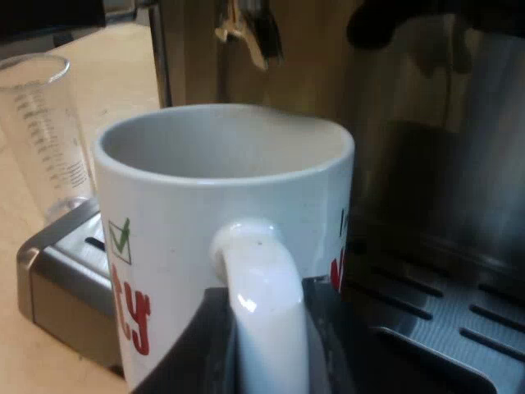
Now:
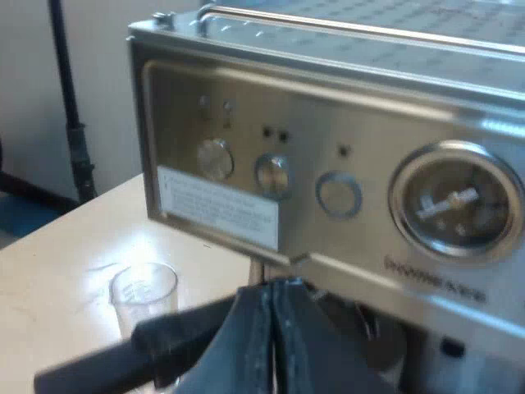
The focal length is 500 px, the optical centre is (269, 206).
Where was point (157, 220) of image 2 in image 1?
out of view
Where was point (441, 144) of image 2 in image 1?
out of view
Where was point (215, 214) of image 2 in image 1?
out of view
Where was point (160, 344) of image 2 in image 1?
out of view
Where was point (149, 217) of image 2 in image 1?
out of view
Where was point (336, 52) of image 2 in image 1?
out of view
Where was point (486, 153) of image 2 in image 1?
out of view
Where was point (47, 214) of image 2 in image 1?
hidden
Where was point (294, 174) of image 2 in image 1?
out of view
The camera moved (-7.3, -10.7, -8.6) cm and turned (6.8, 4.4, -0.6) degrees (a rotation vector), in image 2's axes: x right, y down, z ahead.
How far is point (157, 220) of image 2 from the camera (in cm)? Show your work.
In image 1: out of view, so can't triangulate
Depth ≈ 26.6 cm
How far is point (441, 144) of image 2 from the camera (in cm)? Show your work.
In image 1: out of view, so can't triangulate
Depth ≈ 17.3 cm
